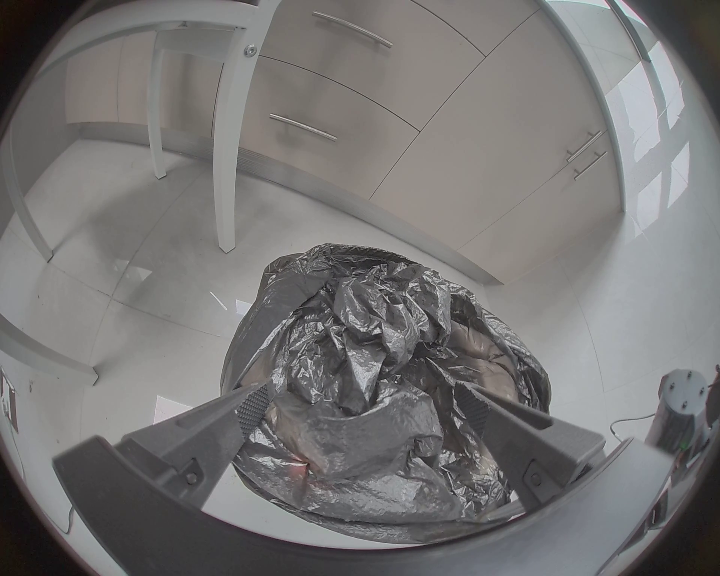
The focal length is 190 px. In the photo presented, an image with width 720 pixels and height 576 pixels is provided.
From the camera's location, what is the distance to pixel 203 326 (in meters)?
0.281

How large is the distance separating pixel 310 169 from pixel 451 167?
351 mm

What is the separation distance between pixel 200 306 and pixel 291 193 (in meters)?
0.411

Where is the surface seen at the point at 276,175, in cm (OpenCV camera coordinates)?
(-24.4, -33.0, 49.8)

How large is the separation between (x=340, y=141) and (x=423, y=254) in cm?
51.4

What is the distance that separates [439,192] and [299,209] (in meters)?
0.393

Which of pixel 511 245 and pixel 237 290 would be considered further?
pixel 511 245

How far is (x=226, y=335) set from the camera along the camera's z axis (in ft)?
0.977

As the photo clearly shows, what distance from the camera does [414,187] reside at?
46.8 centimetres

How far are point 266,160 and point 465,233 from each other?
25.68 inches

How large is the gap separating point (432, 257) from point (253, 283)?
0.668 m

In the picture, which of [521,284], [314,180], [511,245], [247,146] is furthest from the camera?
[521,284]

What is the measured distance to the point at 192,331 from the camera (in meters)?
0.267

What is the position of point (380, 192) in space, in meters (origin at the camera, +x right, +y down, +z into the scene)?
(0.054, -0.255, 0.489)

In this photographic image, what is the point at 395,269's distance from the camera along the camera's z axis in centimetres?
15.4

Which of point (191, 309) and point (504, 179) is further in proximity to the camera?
point (504, 179)

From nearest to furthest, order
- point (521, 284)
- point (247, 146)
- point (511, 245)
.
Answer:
point (247, 146) → point (511, 245) → point (521, 284)

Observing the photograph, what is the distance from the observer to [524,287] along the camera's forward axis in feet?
2.404

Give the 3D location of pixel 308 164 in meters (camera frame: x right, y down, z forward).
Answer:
(-0.126, -0.304, 0.421)

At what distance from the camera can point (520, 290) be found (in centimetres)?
74.7

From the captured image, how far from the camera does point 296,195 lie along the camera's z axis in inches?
21.28

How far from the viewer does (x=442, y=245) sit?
2.328ft
